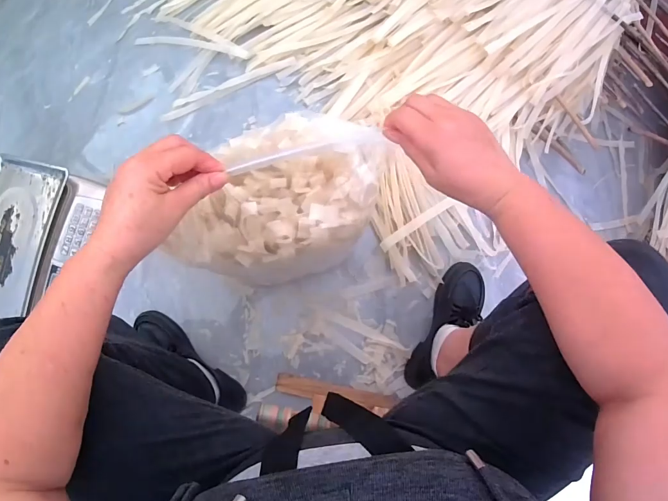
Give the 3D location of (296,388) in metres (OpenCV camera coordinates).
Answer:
(-0.066, 0.243, 0.667)

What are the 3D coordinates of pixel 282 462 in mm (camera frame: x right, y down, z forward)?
(-44, 183, 304)

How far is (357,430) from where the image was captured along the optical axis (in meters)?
0.34

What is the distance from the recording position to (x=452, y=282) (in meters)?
0.70

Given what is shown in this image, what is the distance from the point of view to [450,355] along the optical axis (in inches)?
23.31

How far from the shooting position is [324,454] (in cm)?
31.3

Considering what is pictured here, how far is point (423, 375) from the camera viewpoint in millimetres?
653

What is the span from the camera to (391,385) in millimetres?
700

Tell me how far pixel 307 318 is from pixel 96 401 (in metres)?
0.44

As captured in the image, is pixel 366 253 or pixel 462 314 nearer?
pixel 462 314

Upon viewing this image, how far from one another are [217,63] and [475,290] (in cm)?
72.0

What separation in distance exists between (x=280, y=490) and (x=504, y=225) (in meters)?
0.27

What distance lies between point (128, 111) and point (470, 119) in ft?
2.44

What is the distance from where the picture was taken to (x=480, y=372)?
361mm

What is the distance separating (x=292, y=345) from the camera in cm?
69.8

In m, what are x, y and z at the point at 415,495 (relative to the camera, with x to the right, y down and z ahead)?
(0.047, 0.134, 0.185)

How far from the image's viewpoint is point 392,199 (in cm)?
71.8

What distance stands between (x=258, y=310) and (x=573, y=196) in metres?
0.76

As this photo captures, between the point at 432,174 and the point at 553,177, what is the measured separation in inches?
24.91

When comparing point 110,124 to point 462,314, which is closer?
point 462,314
